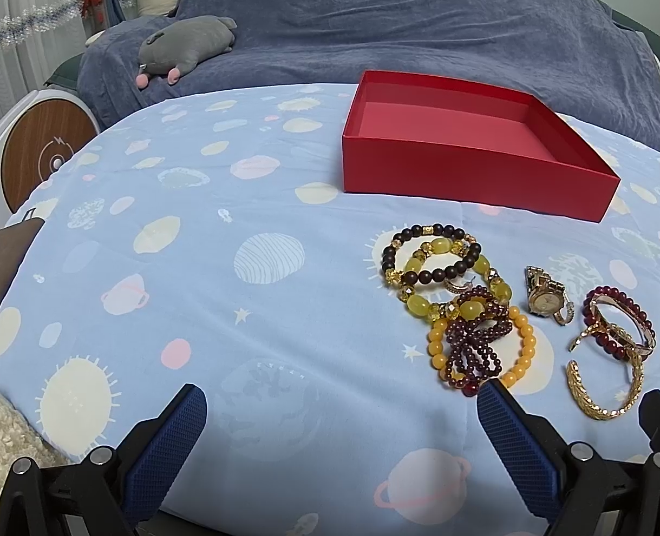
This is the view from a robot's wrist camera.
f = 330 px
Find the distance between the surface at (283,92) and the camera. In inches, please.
19.1in
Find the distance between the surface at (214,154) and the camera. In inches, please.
13.1in
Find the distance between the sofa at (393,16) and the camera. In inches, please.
39.1in
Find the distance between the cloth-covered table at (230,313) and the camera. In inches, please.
7.2in
